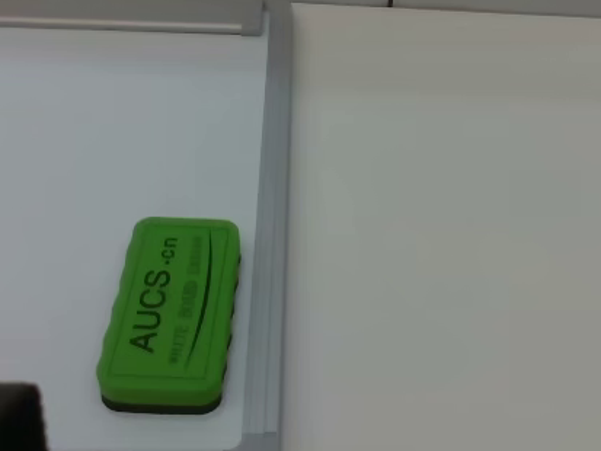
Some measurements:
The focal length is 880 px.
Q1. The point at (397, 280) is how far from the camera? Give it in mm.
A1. 465 mm.

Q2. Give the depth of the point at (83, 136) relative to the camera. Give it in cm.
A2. 52.3 cm.

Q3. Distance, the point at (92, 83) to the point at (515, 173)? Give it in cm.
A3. 26.6 cm.

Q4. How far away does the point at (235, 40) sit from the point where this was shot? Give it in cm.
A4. 59.4 cm.

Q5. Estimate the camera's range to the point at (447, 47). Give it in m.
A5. 0.602 m.

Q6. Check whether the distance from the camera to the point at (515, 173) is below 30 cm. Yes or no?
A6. No.

